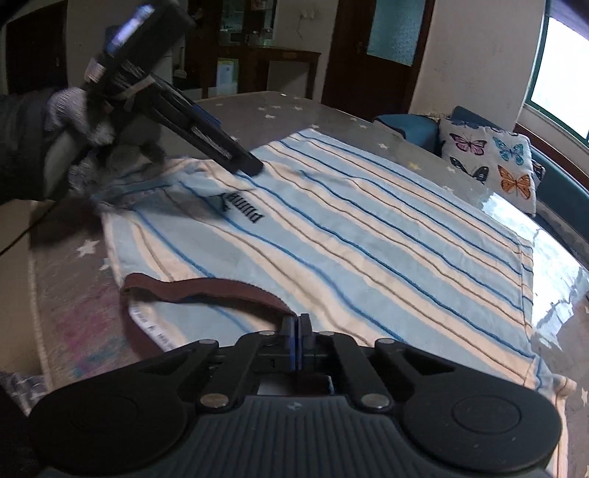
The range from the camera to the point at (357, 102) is 219.3 cm.
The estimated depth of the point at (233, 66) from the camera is 366.1 cm.
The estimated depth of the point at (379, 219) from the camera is 29.5 cm.
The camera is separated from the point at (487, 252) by 28.0 cm.
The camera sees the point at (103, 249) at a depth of 21.1 cm.
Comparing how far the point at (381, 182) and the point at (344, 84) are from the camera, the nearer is the point at (381, 182).
